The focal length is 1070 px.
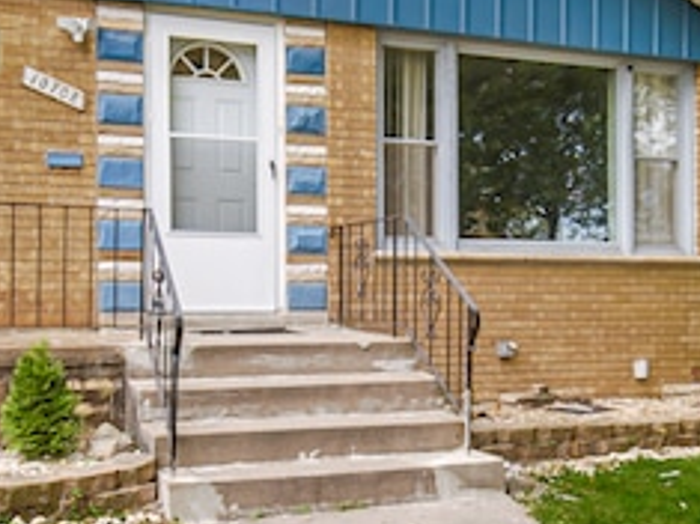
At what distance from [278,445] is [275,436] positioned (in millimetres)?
55

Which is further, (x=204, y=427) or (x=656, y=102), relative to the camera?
(x=656, y=102)

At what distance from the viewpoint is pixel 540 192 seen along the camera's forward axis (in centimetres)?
905

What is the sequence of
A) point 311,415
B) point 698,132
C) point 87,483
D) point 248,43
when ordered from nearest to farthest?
point 87,483
point 311,415
point 248,43
point 698,132

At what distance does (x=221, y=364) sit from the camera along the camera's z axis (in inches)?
267

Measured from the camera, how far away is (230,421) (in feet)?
21.0

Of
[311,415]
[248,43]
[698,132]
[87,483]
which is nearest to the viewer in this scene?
[87,483]

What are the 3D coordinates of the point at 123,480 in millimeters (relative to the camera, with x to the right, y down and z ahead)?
(-1164, 1106, 5680)

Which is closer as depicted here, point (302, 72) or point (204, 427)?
point (204, 427)

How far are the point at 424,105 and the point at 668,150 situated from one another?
7.89ft

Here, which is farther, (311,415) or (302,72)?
(302,72)

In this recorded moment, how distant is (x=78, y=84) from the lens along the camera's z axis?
736 cm

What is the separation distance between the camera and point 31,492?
5.43 metres

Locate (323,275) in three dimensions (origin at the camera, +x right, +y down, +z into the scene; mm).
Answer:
(-201, 84, 8155)

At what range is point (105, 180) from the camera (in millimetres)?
7482

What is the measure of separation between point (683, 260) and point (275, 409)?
175 inches

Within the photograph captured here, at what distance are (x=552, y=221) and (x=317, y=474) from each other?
12.9ft

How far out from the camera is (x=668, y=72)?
9411 mm

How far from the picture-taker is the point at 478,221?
8.80 m

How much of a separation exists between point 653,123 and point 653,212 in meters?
0.80

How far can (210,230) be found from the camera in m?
7.89

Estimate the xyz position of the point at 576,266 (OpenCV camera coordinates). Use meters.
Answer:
(1.89, 0.02, 8.93)

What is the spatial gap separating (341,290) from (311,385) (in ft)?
5.49
